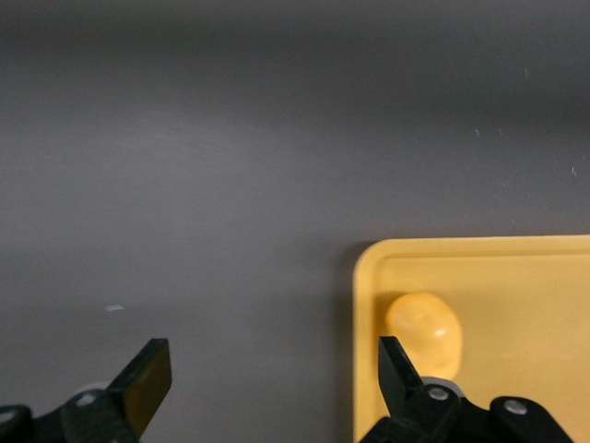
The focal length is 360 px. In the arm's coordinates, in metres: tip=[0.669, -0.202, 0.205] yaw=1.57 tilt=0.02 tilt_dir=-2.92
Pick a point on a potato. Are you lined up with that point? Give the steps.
Potato: at (423, 334)
Spot straight below the gripper: (289, 270)
Offset right in the picture ~ 0.128 m
Offset up in the picture ~ -0.057 m
Picture right, in the arm's axes = (cos(yaw), sin(yaw)) = (cos(1.57), sin(1.57)) = (0.001, 1.000)
Picture up, in the arm's axes = (-sin(yaw), cos(yaw)) = (-1.000, 0.001)
Move = offset right * picture right + offset up * picture up = 0.128 * (0.001, 1.000) + (-0.057) * (-1.000, 0.001) = (0.057, 0.128) m
Goal = tip + move = (0.669, -0.202) + (0.057, 0.128) = (0.726, -0.074) m
Length of the move = sqrt(0.057**2 + 0.128**2) = 0.140 m
Lined up (within 0.02 m)? 0.140 >= 0.02, so no
